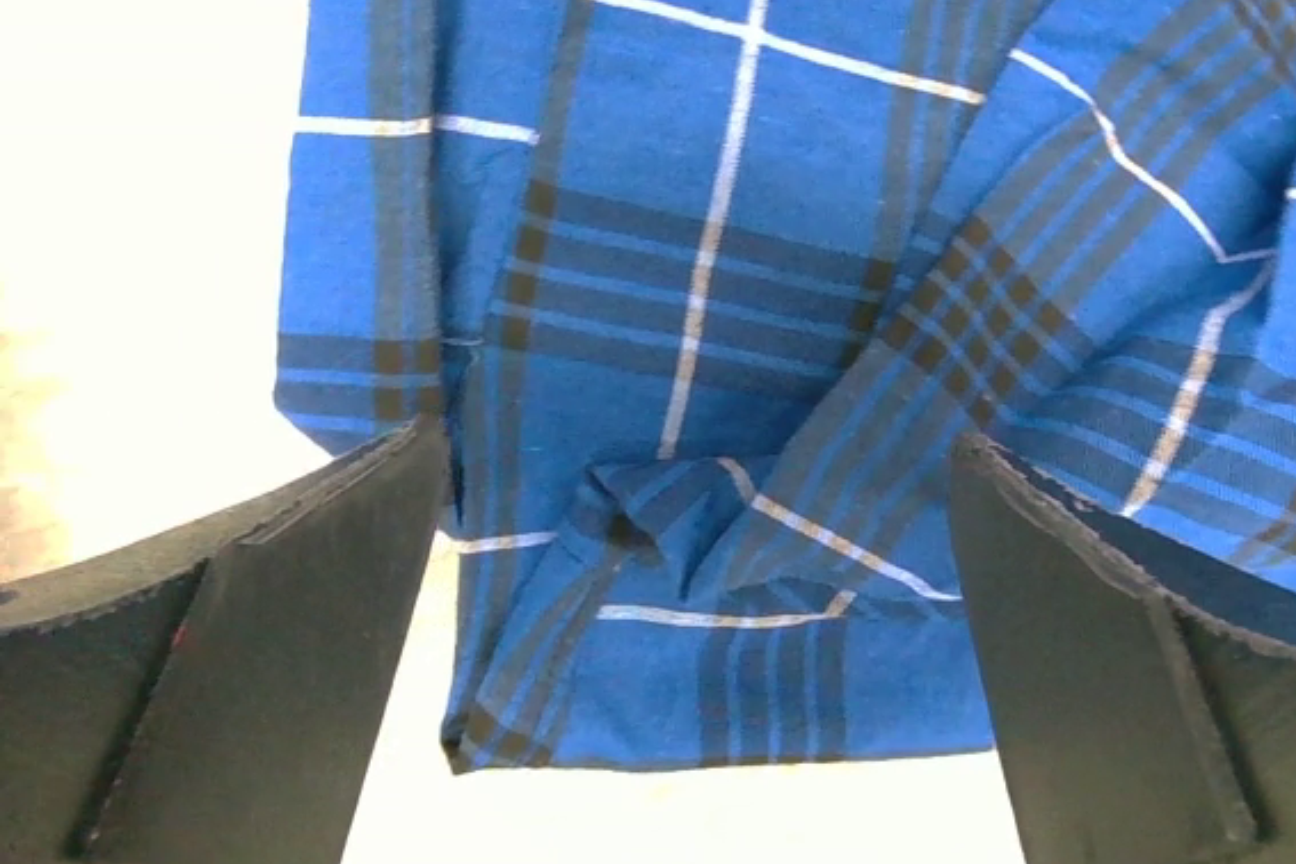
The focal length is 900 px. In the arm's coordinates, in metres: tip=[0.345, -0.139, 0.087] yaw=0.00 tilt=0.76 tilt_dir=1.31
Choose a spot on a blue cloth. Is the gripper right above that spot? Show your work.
Blue cloth: at (769, 140)
Where the gripper would land: (644, 382)
Gap right in the picture ≈ 0.028 m
Gap up in the picture ≈ 0.055 m
Picture right, in the arm's axes = (cos(yaw), sin(yaw)) = (cos(0.00), sin(0.00)) = (1.000, 0.000)
Picture up, in the arm's axes = (-sin(yaw), cos(yaw)) = (0.000, 1.000)
Move = gap right × picture right + gap up × picture up = 0.028 × (1.000, 0.000) + 0.055 × (0.000, 1.000) = (0.028, 0.055) m
Goal = tip + move = (0.345, -0.139) + (0.028, 0.055) = (0.373, -0.084) m
Distance to move = √(0.028² + 0.055²) = 0.062 m
Lined up (within 0.02 m)? 0.062 ≥ 0.02, so no
